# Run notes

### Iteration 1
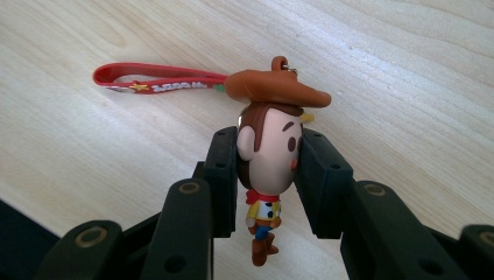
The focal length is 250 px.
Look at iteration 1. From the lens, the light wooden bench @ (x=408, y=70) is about 0.153 meters away.

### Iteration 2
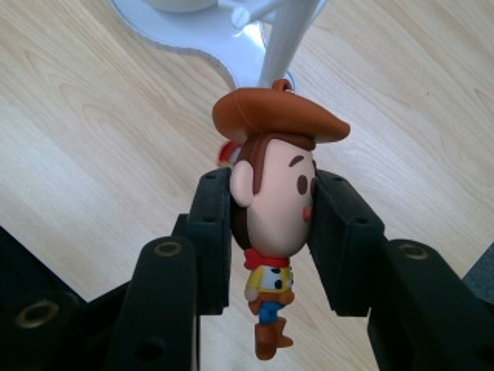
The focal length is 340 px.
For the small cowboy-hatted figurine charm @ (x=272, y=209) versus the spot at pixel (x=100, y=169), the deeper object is the spot at pixel (x=100, y=169).
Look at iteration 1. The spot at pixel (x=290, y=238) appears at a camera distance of 0.164 meters.
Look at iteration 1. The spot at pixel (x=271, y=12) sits 0.155 meters from the camera.
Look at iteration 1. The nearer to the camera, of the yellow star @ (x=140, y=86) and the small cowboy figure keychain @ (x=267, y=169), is the small cowboy figure keychain.
